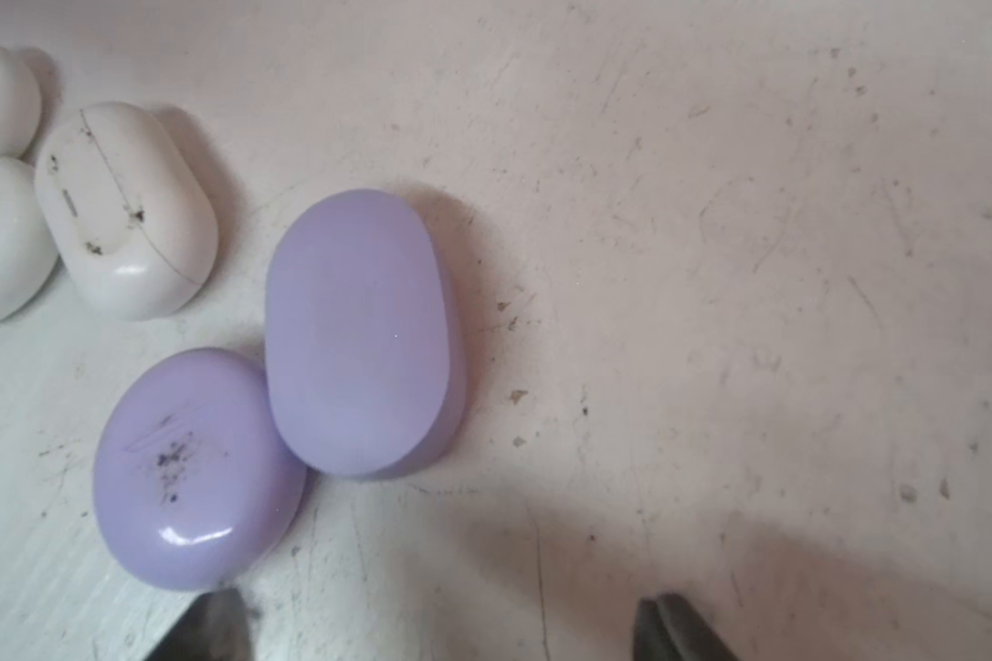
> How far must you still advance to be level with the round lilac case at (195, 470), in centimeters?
3.7 centimeters.
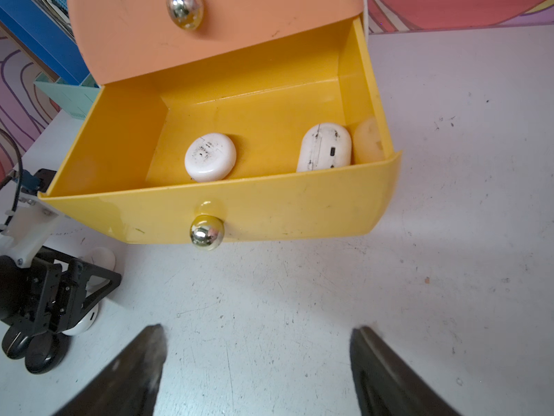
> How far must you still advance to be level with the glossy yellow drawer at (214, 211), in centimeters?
7.1 centimeters.
